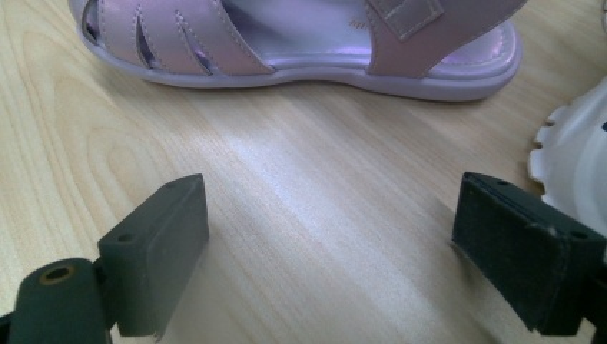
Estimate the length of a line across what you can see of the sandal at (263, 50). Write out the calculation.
True size ≈ 17.0 cm
Edges: (92, 50), (520, 50)
Size in pixels = 520 − 92 = 428 px
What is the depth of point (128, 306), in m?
0.061
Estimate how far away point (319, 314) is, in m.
0.089
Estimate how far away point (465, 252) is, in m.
0.091
